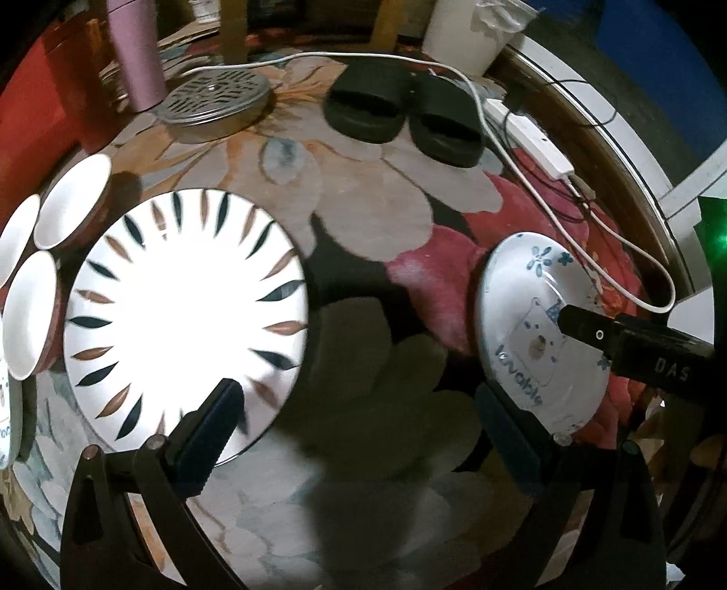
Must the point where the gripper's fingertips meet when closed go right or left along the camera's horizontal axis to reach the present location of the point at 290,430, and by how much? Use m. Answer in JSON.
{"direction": "left", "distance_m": 0.046}

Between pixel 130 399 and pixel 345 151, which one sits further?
pixel 345 151

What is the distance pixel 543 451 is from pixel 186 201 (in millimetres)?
254

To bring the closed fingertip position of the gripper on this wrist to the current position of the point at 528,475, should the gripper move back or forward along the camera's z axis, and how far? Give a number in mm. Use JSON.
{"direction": "back", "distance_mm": 71}

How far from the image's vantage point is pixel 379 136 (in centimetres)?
26.3

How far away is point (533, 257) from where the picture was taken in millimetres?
239

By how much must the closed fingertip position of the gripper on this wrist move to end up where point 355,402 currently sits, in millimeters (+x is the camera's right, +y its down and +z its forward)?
(-4, 33, 49)

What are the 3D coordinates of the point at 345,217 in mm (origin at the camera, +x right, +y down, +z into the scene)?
(-13, -71, 228)

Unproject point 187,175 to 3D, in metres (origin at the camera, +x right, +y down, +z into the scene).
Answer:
(-0.168, -0.123, 0.213)

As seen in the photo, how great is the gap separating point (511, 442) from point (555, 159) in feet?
1.48

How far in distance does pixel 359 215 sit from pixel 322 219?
0.105 ft

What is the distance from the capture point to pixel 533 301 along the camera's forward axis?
0.759ft

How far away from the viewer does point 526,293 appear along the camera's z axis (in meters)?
0.23

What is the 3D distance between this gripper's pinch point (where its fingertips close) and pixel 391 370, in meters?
0.07

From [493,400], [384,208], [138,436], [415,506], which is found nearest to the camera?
[493,400]

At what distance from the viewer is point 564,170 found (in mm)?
319

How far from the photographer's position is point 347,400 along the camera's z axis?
17.9cm

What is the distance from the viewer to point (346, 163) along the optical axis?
0.822 ft

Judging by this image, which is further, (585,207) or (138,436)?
(585,207)

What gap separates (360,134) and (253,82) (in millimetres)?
146

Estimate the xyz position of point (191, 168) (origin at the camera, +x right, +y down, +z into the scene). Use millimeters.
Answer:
(-167, -133, 217)

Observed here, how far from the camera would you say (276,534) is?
0.446 feet

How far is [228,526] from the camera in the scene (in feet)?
0.43

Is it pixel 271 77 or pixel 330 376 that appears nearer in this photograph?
pixel 330 376

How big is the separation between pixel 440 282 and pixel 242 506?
0.23m

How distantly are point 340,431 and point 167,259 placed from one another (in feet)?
0.60

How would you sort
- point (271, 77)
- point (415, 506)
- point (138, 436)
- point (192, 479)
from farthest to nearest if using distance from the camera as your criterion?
point (271, 77) > point (415, 506) > point (138, 436) > point (192, 479)
